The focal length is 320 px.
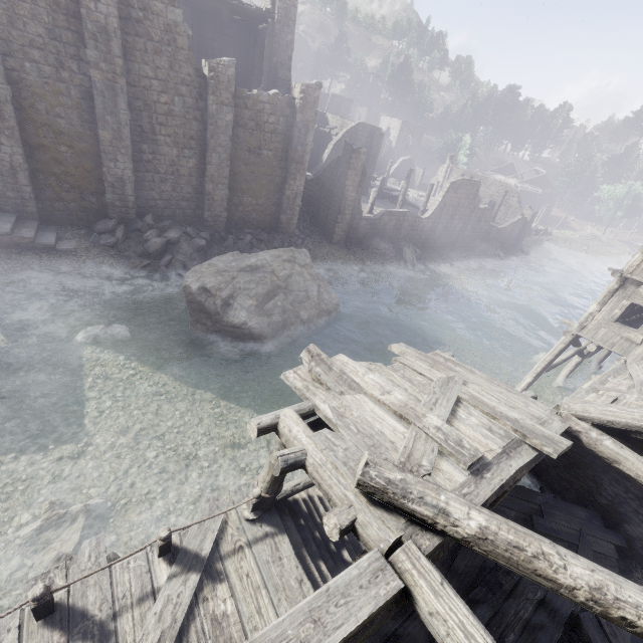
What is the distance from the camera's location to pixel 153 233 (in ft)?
57.9

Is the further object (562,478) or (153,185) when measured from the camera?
(153,185)

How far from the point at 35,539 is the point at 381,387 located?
8244 millimetres

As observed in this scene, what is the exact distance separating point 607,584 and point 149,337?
14636mm

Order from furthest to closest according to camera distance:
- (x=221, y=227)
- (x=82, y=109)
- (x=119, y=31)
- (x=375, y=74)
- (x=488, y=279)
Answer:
(x=375, y=74) > (x=488, y=279) > (x=221, y=227) > (x=82, y=109) > (x=119, y=31)

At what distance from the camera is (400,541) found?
3.47m

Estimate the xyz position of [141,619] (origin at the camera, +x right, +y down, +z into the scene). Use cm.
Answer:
(-264, 436, 470)

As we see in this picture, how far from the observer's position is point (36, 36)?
1308 cm

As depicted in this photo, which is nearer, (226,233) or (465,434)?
(465,434)

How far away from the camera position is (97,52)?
13.8m

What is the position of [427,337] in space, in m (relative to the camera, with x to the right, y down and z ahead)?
(6.60, 0.97, 20.02)

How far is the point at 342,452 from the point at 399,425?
3.93 feet

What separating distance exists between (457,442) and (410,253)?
26385 millimetres

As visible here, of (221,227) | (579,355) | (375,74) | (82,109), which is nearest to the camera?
(82,109)

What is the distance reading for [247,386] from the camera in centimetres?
1273

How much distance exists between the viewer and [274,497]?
240 inches

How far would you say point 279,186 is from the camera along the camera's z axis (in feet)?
69.6

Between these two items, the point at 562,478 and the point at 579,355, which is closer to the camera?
the point at 562,478

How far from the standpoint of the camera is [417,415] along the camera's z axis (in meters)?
5.20

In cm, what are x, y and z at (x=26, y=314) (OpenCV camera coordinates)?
(-1151, -25, 1255)

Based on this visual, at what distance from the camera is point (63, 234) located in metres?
16.5

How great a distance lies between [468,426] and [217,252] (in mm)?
18045

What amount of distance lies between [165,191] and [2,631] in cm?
1880
